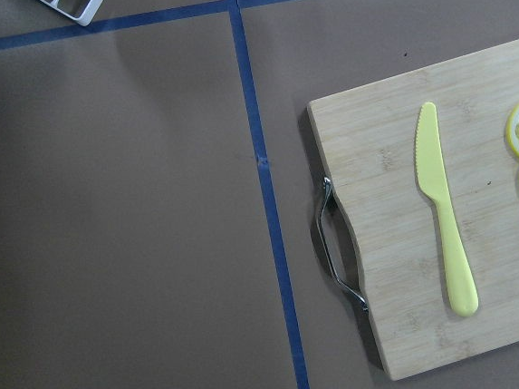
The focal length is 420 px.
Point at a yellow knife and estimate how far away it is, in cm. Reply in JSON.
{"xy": [446, 208], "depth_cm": 34.4}
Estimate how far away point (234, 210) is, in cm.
35.2
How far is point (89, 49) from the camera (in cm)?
35.0
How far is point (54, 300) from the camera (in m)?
0.343
